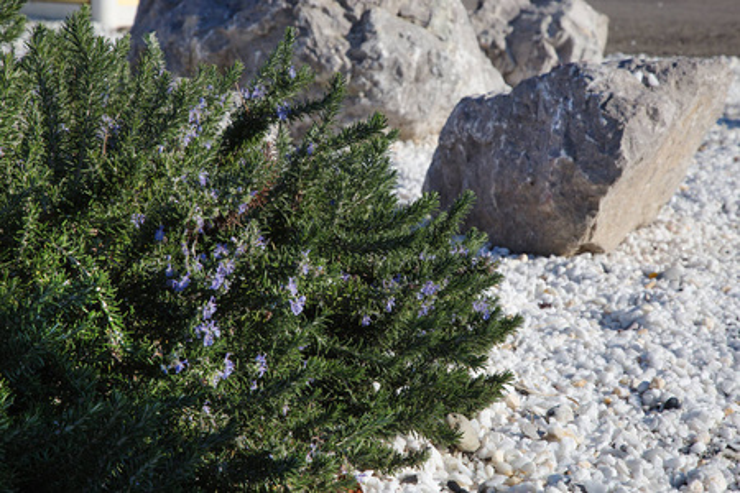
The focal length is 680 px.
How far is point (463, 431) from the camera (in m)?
2.750
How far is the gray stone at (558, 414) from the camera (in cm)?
309.2
